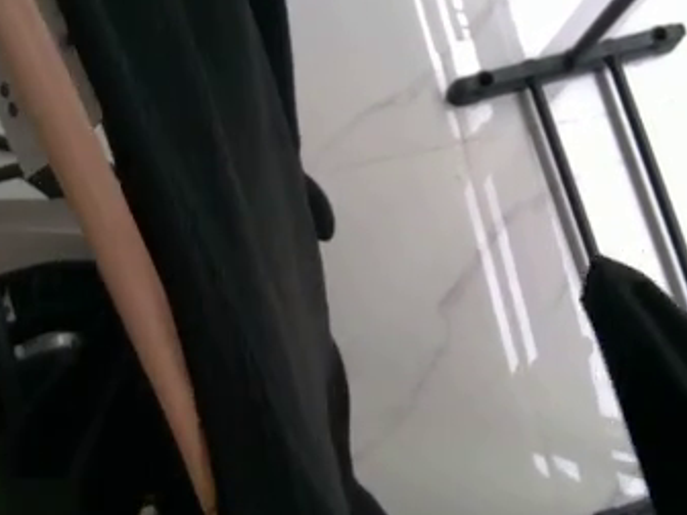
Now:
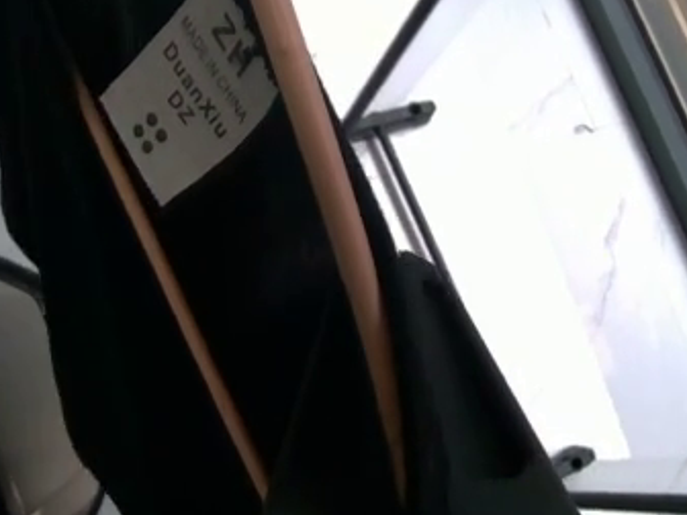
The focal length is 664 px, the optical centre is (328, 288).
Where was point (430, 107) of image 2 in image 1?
[678, 31]
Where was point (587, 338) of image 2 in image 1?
out of view
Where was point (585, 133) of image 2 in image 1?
out of view
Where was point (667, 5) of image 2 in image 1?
out of view
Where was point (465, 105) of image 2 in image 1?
out of view
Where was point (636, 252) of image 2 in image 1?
out of view
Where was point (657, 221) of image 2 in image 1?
out of view
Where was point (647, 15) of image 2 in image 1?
out of view
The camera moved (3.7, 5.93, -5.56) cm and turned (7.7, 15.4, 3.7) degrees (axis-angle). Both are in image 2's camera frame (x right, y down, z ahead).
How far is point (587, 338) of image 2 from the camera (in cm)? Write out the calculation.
Match in image 1: out of view, so can't triangulate
Depth ≈ 124.5 cm
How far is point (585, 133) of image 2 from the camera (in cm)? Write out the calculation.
Match in image 1: out of view, so can't triangulate
Depth ≈ 136.2 cm
